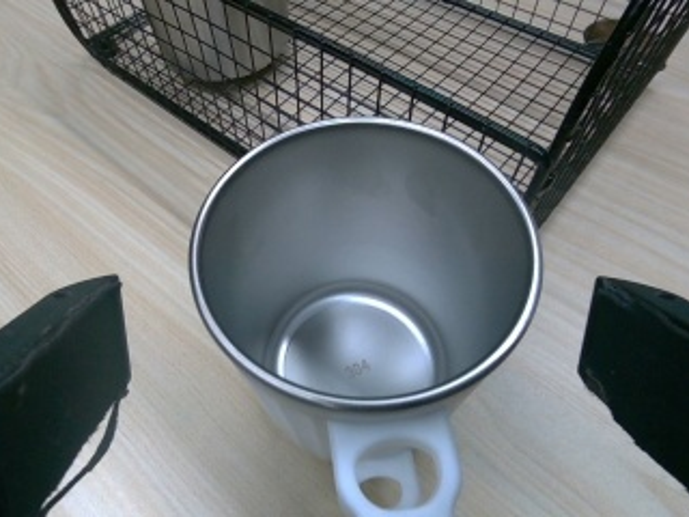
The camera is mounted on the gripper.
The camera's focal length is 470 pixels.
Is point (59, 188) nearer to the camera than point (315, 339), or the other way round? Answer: Point (315, 339)
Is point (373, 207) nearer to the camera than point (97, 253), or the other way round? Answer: Point (373, 207)
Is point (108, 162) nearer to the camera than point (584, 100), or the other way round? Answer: Point (584, 100)
